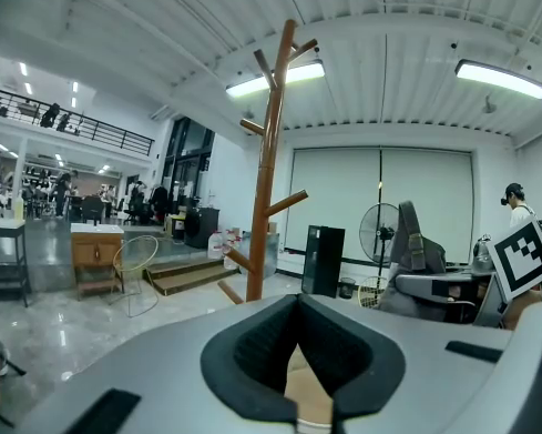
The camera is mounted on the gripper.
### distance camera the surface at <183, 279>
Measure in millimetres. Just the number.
2575

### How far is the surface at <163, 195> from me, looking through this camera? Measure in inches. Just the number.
283.2

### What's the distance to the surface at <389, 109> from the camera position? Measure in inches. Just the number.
83.1

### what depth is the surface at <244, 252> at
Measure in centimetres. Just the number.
334.7

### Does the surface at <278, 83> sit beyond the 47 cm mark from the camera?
no

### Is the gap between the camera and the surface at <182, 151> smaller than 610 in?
yes

